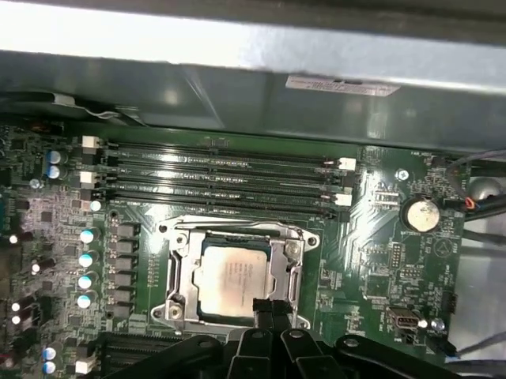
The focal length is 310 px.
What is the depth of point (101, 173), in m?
0.19
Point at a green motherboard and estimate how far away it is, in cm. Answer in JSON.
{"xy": [379, 260], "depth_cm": 20.2}
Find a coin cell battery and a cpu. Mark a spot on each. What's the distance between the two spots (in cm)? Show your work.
Coin cell battery: pixel (420, 213), depth: about 19.4 cm
Cpu: pixel (235, 276), depth: about 19.4 cm
Offset in the image plane: about 12.2 cm
Depth offset = 19.4 - 19.4 = 0.0 cm
Straight-line distance = sqrt(offset in the image plane^2 + depth offset^2) = sqrt(12.2^2 + 0.0^2) = 12.2 cm
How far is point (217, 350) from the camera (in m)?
0.10
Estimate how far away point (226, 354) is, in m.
0.11
